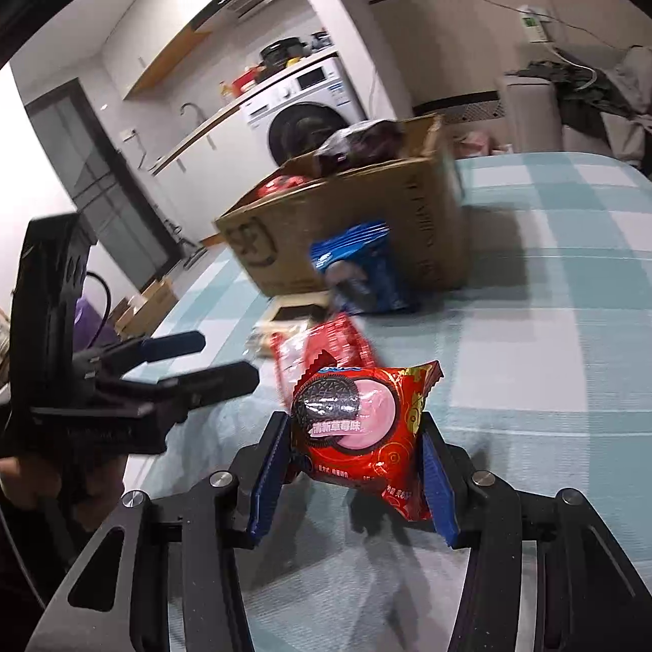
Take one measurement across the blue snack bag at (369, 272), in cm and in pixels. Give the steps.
Physical span ≈ 5.2 cm
Edge pixels: (328, 288), (392, 264)
Span in pixels = sqrt((392 - 328)^2 + (288 - 264)^2) = 68 px
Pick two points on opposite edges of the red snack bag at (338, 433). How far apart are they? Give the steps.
Physical span ≈ 4.5 cm
Edge pixels: (291, 430), (416, 440)
Span in pixels = sqrt((416 - 291)^2 + (440 - 430)^2) = 125 px
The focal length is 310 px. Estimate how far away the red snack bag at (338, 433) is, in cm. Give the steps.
Depth = focal length * physical span / span in pixels = 310 * 4.5 / 125 = 11.2 cm
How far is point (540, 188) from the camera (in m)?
0.302
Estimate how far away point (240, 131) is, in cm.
164.1
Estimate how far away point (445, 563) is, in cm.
11.4
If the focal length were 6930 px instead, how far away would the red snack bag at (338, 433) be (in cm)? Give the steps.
Depth = focal length * physical span / span in pixels = 6930 * 4.5 / 125 = 249.5 cm
